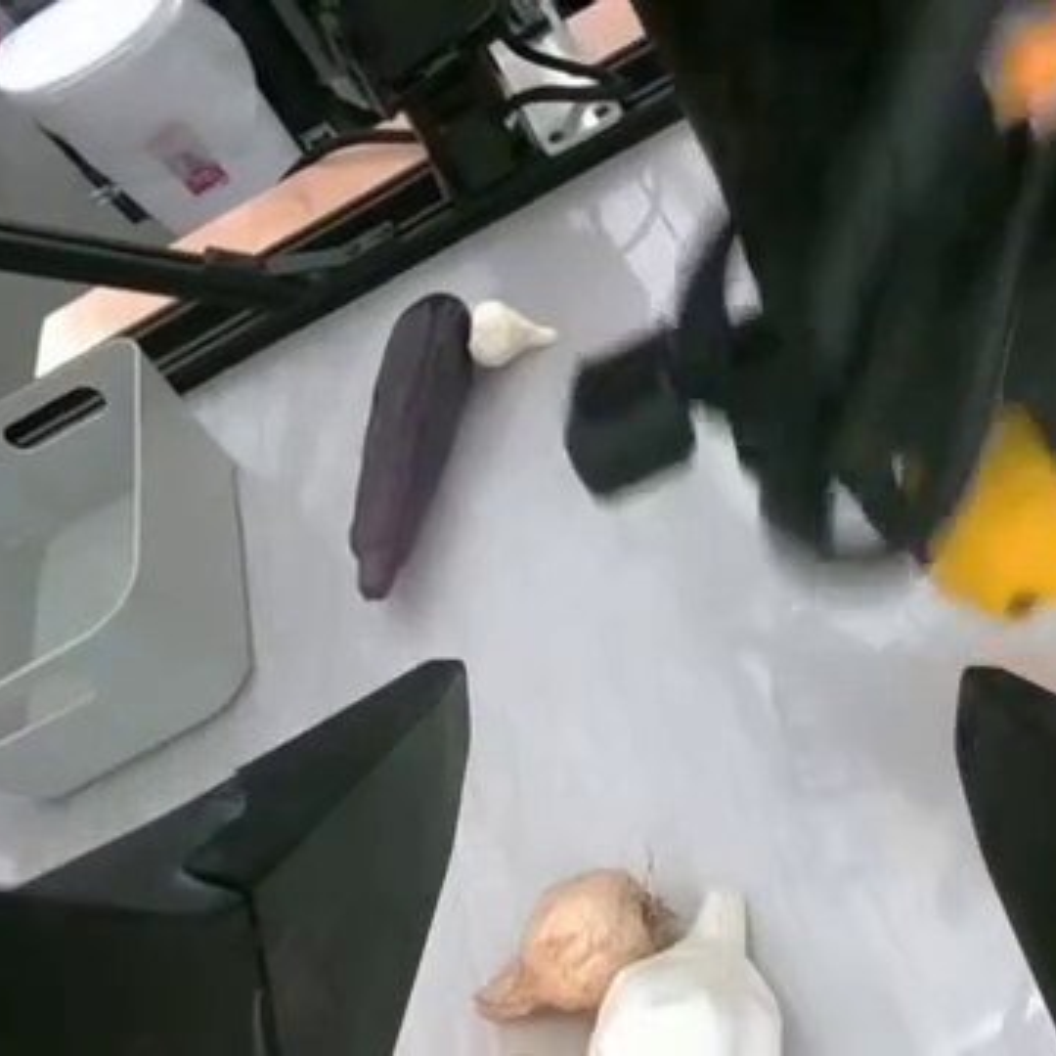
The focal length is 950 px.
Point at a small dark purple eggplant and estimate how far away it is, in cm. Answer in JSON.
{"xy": [423, 391], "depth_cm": 44.4}
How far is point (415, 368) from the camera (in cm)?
44.6
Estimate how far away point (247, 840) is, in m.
0.06
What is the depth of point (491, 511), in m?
0.43
